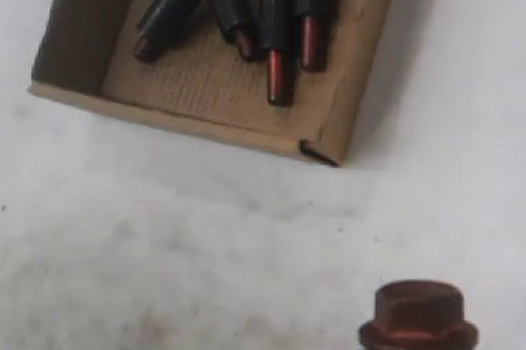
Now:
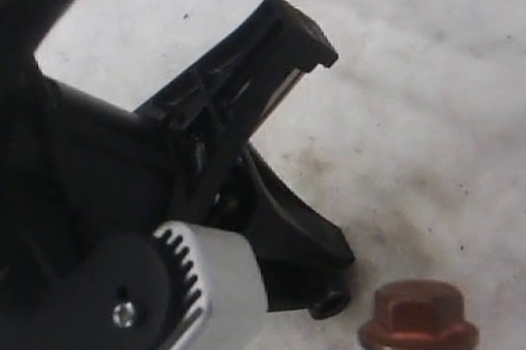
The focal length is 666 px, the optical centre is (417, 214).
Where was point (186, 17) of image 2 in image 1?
[4, 208]
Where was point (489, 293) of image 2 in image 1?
out of view
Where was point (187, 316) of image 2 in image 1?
moved
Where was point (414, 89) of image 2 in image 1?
[238, 252]
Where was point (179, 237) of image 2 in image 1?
moved
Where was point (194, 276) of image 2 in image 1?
moved
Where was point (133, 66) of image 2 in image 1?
out of view
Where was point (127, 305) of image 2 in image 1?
moved
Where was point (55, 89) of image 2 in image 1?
moved
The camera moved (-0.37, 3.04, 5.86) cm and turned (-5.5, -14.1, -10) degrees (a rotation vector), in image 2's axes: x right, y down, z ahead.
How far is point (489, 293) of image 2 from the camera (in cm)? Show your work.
In image 1: out of view, so can't triangulate
Depth by eye ~ 24.9 cm
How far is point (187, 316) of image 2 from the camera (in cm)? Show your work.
In image 1: it moved, so can't triangulate
Depth by eye ~ 14.0 cm
